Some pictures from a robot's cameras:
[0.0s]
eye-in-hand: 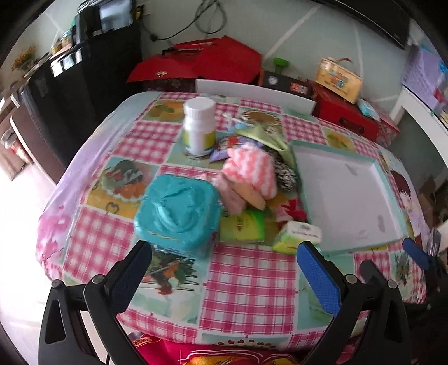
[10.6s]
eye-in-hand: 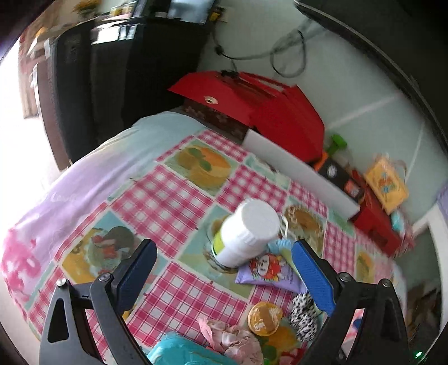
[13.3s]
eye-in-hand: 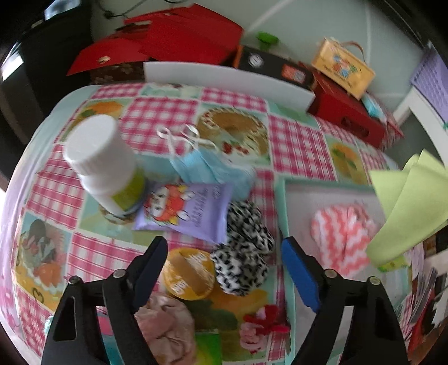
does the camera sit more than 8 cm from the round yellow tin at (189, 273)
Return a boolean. True
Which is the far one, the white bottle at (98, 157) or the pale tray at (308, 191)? The pale tray
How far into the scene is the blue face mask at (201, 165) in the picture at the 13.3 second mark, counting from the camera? ~19.0 cm
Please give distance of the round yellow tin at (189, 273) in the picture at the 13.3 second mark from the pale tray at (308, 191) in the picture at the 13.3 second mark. ~18.1 cm
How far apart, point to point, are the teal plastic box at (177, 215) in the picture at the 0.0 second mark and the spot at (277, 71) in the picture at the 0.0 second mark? ~78.6 cm
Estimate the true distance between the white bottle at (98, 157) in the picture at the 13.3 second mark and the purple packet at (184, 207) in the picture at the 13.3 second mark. ~9.2 cm
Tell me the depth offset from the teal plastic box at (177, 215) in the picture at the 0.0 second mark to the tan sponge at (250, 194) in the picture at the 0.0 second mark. ~5.7 cm
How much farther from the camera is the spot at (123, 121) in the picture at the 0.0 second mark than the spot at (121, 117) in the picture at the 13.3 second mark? 14.5 cm
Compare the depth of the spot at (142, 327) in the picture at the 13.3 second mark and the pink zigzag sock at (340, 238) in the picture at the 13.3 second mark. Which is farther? The pink zigzag sock at (340, 238) in the picture at the 13.3 second mark
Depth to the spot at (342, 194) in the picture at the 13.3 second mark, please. ~23.0 cm
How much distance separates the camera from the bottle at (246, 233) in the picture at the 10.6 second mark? ~16.5 cm
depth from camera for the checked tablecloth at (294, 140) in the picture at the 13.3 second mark ~26.8 cm
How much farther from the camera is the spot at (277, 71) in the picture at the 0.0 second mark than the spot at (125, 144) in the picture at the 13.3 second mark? 48.9 cm
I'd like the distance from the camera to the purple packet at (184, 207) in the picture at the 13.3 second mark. ~16.1 cm
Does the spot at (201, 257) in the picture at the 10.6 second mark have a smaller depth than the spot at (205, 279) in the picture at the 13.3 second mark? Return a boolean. False
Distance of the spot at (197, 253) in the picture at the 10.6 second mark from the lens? ~23.3 cm
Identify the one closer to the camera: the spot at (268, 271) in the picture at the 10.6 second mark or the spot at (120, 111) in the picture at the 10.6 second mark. The spot at (268, 271) in the picture at the 10.6 second mark
